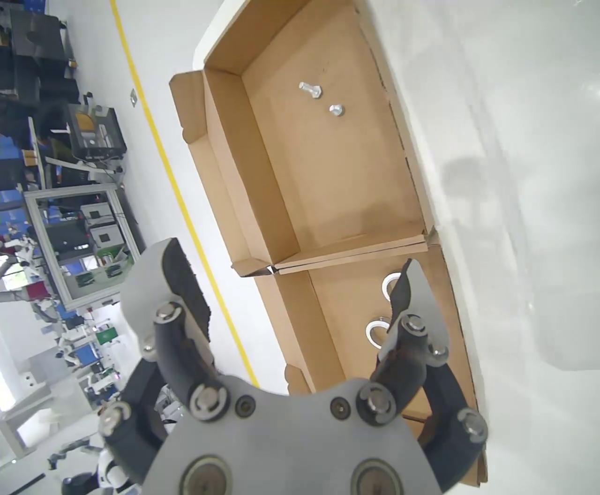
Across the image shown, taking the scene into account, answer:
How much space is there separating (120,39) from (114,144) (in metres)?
0.949

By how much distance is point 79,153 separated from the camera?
2.054 m

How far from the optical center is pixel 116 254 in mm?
2521

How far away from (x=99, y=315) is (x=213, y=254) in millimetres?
5810

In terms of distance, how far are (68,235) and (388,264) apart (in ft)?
11.808

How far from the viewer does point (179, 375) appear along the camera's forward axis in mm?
66

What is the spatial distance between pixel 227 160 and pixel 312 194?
0.160 m

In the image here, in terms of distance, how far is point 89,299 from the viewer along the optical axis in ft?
7.192

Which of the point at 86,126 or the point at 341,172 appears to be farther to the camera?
the point at 86,126

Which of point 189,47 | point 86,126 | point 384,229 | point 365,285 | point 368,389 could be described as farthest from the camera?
point 86,126

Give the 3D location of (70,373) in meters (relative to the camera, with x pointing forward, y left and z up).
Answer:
(4.739, 5.131, -2.822)

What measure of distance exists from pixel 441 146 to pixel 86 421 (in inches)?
278.68

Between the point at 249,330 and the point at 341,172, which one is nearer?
the point at 341,172

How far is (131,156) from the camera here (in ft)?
7.355

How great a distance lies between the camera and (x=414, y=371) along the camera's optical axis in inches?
2.75

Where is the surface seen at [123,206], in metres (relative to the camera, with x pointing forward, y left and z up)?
(2.671, 2.083, 0.542)

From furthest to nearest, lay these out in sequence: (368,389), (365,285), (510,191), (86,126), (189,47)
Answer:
(86,126)
(189,47)
(365,285)
(510,191)
(368,389)

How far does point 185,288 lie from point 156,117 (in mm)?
2288

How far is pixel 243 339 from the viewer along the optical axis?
6.303 ft

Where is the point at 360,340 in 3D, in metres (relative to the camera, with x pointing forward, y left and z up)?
(0.364, -0.111, -0.146)

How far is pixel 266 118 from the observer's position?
35.2cm

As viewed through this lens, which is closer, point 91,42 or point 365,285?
point 365,285

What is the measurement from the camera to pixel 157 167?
1.971 m
